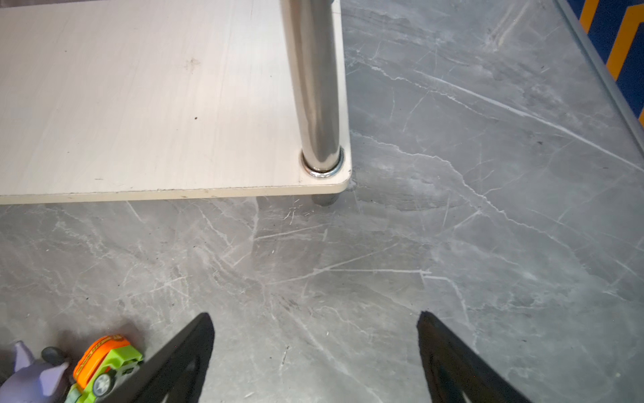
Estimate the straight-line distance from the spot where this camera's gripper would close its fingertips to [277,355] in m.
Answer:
0.112

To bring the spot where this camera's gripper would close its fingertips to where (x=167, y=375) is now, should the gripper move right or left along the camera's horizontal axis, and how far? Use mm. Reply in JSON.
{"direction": "left", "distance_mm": 43}

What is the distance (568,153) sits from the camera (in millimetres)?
219

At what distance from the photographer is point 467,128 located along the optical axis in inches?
9.23

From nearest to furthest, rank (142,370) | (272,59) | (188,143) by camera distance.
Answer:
1. (142,370)
2. (188,143)
3. (272,59)

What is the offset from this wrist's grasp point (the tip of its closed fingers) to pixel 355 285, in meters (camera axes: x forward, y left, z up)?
(0.097, -0.036, -0.022)

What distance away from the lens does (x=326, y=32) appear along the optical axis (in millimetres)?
69

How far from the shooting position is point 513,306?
0.180 meters

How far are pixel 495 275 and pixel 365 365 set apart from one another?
0.128 meters

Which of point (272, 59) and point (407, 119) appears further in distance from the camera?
point (407, 119)

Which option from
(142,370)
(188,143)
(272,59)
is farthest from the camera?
(272,59)

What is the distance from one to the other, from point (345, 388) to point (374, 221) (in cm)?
12.4

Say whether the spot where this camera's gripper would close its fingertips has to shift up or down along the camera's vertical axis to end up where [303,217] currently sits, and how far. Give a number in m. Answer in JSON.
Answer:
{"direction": "up", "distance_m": 0.031}

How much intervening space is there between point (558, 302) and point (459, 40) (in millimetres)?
273

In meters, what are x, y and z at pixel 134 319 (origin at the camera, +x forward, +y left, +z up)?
(0.192, 0.153, -0.099)

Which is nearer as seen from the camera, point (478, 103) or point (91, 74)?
point (91, 74)

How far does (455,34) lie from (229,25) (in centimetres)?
26.5

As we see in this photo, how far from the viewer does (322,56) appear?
0.076m

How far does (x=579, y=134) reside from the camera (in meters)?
0.225

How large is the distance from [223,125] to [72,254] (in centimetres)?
19.4

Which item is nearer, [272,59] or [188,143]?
[188,143]

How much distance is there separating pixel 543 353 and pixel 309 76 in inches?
9.72

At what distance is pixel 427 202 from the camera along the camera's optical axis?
211mm

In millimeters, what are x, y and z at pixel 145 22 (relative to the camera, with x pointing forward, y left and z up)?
(215, 161, 153)

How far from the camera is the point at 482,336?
17.5 cm

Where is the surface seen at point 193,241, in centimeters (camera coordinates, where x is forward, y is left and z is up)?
(21.1, 11.3, -4.1)

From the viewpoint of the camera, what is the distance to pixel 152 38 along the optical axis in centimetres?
20.7
